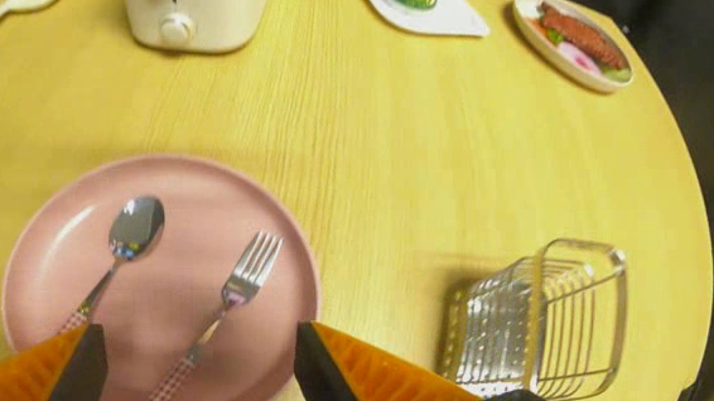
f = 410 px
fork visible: Yes.
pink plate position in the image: x=257, y=209
